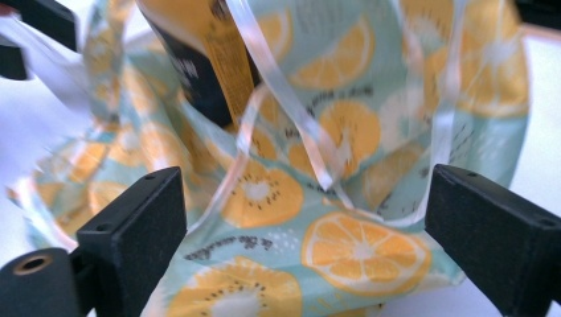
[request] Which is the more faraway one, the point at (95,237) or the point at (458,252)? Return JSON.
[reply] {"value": "point at (458,252)"}
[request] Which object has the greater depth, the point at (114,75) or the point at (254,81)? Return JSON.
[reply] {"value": "point at (114,75)"}
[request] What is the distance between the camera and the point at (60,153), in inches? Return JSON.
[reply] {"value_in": 9.3}
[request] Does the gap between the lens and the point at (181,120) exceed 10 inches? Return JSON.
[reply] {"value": false}
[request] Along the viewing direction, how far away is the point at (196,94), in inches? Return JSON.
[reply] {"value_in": 7.1}
